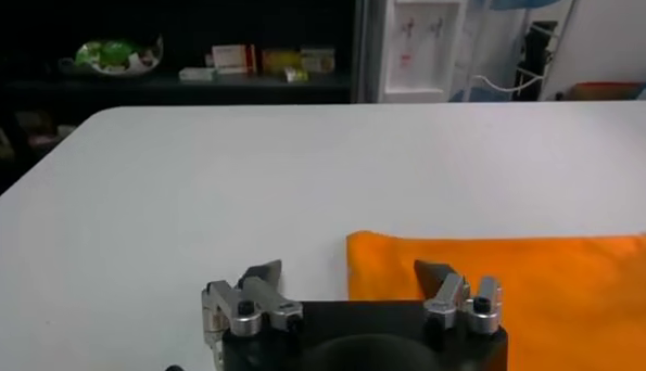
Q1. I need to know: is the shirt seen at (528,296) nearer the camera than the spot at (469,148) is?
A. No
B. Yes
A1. B

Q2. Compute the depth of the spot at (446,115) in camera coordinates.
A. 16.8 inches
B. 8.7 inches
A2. A

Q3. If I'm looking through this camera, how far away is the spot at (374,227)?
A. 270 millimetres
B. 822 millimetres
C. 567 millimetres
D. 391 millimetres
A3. A

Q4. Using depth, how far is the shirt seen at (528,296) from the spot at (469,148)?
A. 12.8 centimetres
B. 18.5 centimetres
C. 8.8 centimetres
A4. B

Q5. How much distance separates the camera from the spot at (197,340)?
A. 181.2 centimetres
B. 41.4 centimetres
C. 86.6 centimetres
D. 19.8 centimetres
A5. D

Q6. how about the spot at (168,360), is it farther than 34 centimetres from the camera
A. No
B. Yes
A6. A

